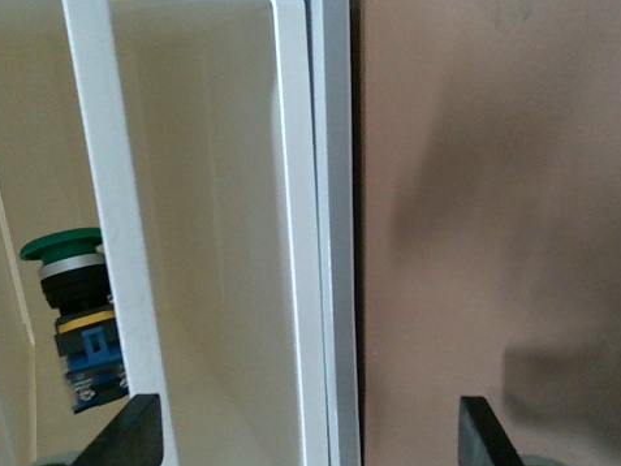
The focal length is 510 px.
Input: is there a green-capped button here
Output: Yes.
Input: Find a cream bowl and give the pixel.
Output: Cream bowl not found.
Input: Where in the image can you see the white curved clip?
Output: Not in frame.
